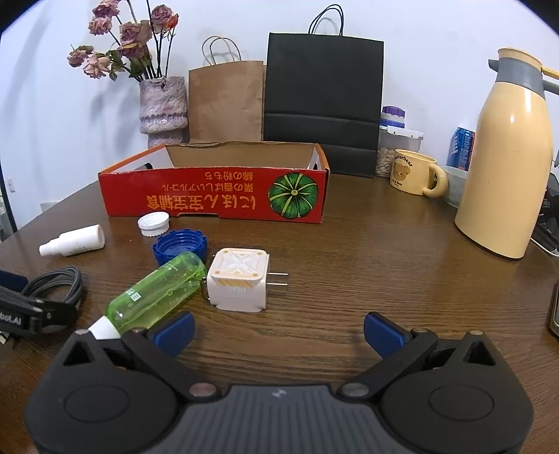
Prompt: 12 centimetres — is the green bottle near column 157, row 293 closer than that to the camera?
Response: no

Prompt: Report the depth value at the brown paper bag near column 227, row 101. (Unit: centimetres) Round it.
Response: Maybe 54 centimetres.

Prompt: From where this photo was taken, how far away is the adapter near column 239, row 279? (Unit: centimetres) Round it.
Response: It's 18 centimetres away.

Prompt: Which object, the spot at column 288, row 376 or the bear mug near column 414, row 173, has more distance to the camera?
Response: The bear mug near column 414, row 173 is the more distant one.

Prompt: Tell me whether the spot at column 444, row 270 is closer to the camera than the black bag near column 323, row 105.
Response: yes

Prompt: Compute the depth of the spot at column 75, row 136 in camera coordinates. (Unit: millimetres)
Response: Looks like 681 millimetres.

